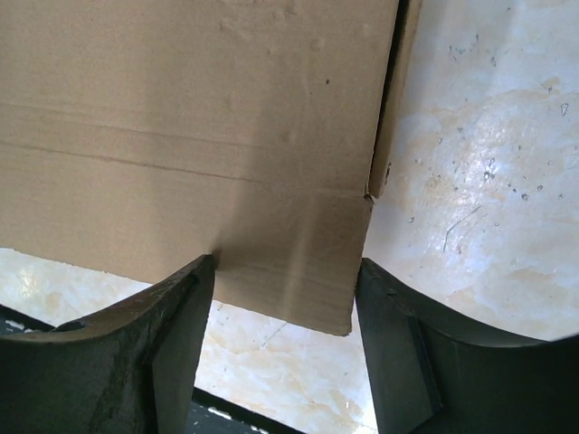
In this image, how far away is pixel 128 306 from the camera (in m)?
0.09

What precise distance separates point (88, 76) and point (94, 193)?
1.91 inches

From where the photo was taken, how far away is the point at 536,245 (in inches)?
7.05

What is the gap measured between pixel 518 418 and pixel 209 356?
0.812 feet

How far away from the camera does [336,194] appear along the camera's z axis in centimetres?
13.2

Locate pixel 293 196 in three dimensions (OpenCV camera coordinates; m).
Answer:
(0.002, -0.009, 0.135)

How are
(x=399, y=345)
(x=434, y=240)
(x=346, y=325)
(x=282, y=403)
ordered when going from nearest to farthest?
1. (x=399, y=345)
2. (x=346, y=325)
3. (x=434, y=240)
4. (x=282, y=403)

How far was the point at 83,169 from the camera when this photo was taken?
0.509 ft

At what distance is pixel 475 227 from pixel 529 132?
52 mm

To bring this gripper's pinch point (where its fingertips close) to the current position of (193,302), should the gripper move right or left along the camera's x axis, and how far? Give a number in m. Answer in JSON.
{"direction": "left", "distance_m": 0.028}

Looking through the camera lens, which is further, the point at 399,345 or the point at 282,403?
the point at 282,403

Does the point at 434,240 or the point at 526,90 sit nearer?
the point at 526,90

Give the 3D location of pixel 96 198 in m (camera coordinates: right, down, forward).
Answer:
(-0.086, -0.010, 0.156)

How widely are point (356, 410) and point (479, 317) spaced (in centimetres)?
10.9

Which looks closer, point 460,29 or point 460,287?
point 460,29

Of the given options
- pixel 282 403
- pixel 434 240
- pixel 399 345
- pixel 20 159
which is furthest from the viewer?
pixel 282 403

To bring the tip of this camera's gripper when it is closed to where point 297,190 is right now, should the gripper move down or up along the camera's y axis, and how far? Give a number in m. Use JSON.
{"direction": "up", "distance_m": 0.031}

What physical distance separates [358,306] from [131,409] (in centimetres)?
9.1

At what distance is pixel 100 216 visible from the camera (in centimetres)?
15.7

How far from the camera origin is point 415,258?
198 millimetres

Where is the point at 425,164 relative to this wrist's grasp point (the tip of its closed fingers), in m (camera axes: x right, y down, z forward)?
(0.073, -0.049, 0.032)

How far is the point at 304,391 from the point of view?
9.97 inches

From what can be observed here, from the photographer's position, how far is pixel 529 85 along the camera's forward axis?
0.16 m

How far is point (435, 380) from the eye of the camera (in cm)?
7.0

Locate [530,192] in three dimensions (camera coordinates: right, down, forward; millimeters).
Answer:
(118, -14, 172)

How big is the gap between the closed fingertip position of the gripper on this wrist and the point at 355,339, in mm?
107

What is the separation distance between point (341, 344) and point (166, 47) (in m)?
0.20
